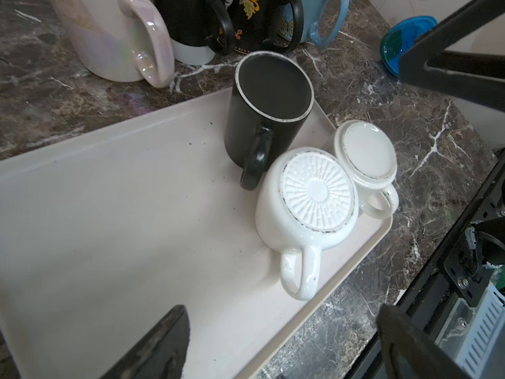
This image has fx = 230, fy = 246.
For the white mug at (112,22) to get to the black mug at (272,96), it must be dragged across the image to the right.
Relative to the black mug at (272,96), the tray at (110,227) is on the left in the image.
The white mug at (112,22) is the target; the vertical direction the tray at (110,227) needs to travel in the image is up.
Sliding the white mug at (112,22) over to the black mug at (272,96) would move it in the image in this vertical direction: down.
